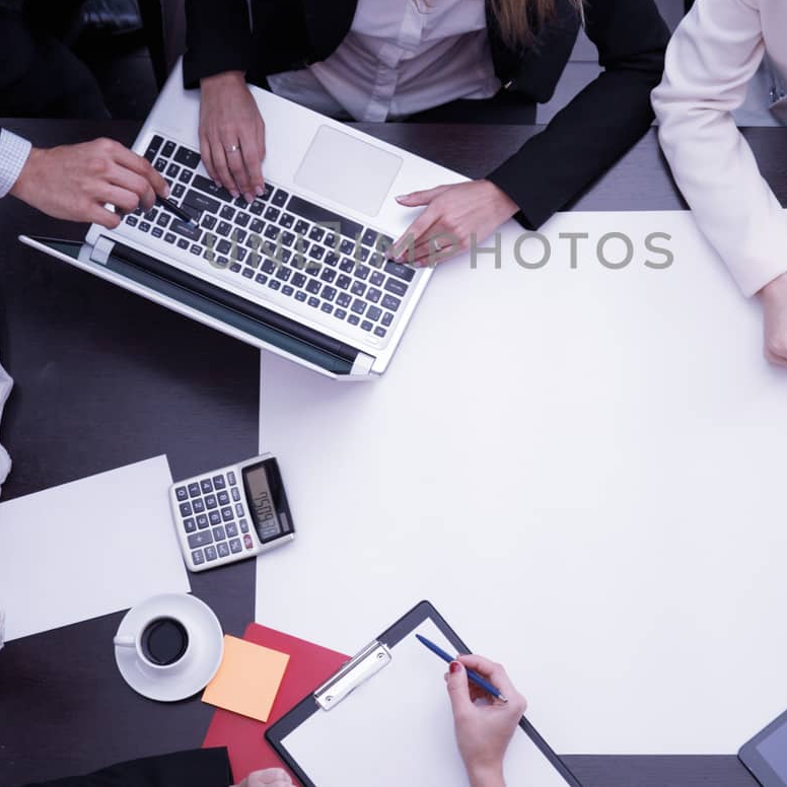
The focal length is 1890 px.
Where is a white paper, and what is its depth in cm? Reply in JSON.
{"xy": [659, 489], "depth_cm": 182.8}
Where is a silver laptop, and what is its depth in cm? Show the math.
Location: (273, 239)
Edges: (22, 235), (428, 272)
Size in the image = sqrt((428 - 22)^2 + (272 - 235)^2) = 408 px
True size ≈ 40.6 cm
Distance = focal length * true size / size in the image = 1890 * 40.6 / 408 = 188.1 cm
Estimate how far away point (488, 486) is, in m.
1.836
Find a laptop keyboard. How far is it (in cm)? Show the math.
Location: (278, 242)
Edges: (144, 158), (401, 300)
Size in the image = sqrt((401 - 144)^2 + (300 - 158)^2) = 294 px
True size ≈ 29.3 cm
Distance = focal length * true size / size in the image = 1890 * 29.3 / 294 = 188.4 cm
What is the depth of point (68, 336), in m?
1.899
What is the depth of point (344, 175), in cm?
191.2
